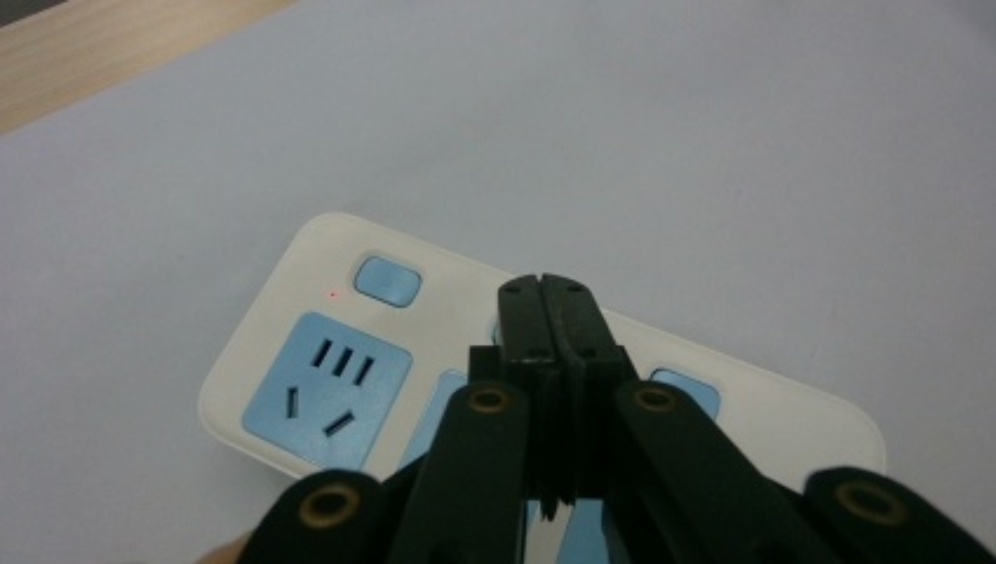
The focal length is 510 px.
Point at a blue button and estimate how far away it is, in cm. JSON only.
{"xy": [388, 280], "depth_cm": 14.3}
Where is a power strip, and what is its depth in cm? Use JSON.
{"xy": [337, 374], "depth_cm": 13.3}
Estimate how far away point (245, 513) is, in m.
0.15
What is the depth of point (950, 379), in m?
0.16
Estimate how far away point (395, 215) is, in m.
0.19
